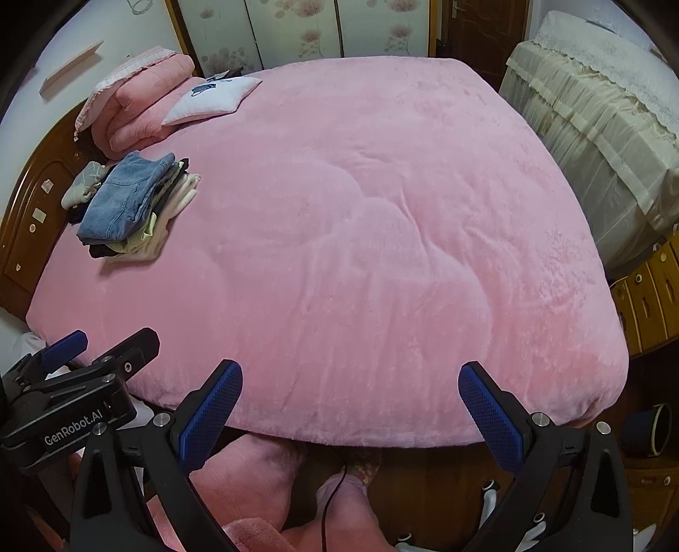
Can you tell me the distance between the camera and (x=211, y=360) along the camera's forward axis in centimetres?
24.7
